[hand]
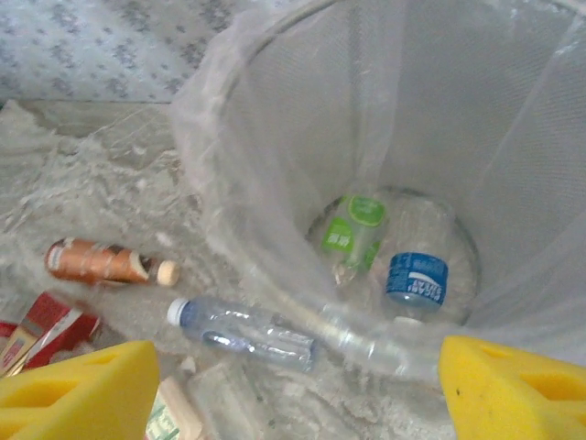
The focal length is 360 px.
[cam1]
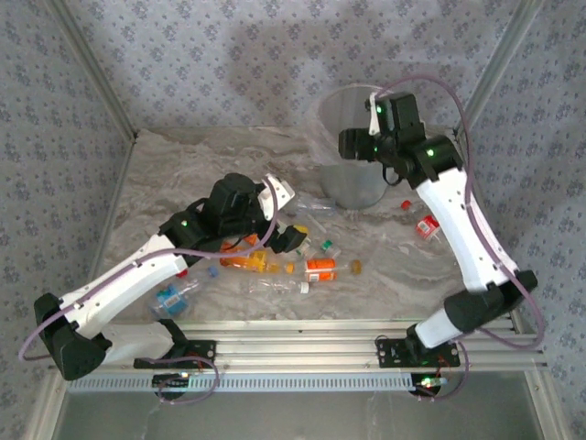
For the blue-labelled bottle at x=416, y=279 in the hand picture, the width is 54 mm.
